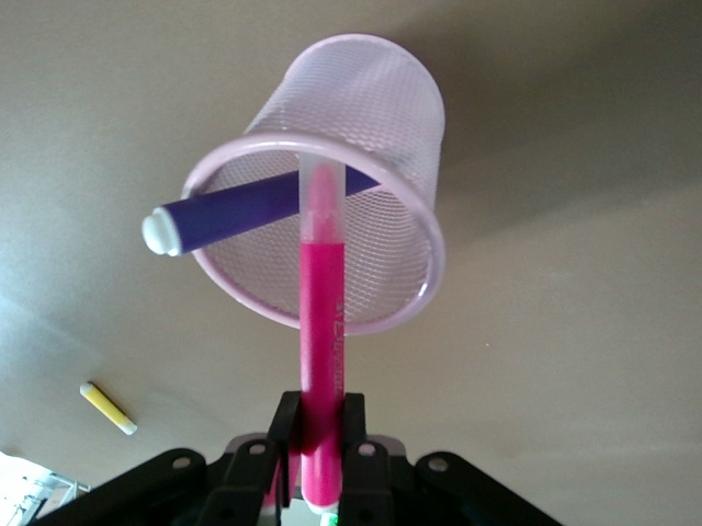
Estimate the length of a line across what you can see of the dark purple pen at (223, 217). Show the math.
True size ≈ 1.4 cm
Endpoints: (216, 192), (229, 236)
Size in pixels = √((229 - 216)² + (236 - 192)²) = 46 px
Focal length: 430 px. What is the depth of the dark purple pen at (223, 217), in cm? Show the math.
Distance from the camera = focal length · true size / size in pixels = 430 · 1.4 / 46 = 13.1 cm
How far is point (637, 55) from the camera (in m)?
0.167
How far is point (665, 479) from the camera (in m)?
0.412
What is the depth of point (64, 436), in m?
0.761
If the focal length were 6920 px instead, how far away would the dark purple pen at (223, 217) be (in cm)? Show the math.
Distance from the camera = focal length · true size / size in pixels = 6920 · 1.4 / 46 = 210.6 cm
